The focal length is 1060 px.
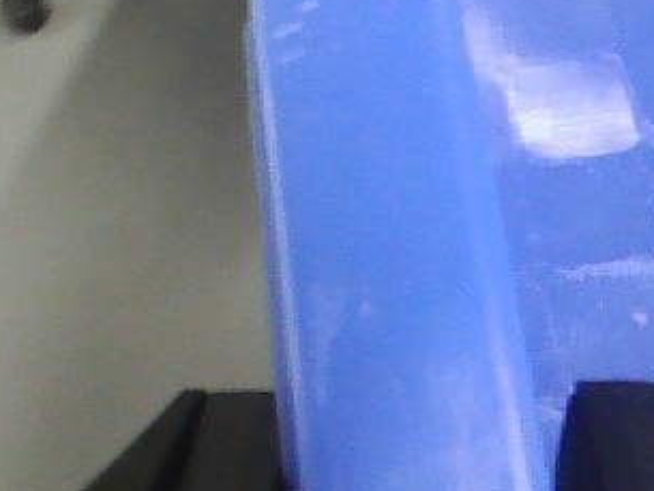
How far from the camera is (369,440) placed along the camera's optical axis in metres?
0.095

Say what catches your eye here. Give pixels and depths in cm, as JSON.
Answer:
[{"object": "blue bin", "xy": [376, 215], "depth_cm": 10.6}]

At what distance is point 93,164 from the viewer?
1.338 meters

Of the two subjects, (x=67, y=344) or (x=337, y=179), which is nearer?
(x=337, y=179)

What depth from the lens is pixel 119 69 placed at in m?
1.360

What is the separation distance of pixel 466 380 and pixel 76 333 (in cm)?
127.5

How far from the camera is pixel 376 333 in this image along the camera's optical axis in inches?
3.92

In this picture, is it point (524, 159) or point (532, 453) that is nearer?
point (532, 453)

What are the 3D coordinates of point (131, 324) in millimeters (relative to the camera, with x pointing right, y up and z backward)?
(-232, -93, -1312)

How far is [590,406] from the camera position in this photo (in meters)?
0.098

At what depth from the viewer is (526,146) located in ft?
0.955

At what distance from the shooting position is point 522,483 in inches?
3.67

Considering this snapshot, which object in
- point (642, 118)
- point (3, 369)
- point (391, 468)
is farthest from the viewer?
point (3, 369)

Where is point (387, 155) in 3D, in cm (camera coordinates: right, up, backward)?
(0.6, 0.9, -10.8)

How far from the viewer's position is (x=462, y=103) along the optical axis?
0.112 metres

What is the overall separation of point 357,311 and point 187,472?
2.1 centimetres

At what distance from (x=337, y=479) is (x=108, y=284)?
1.314 m
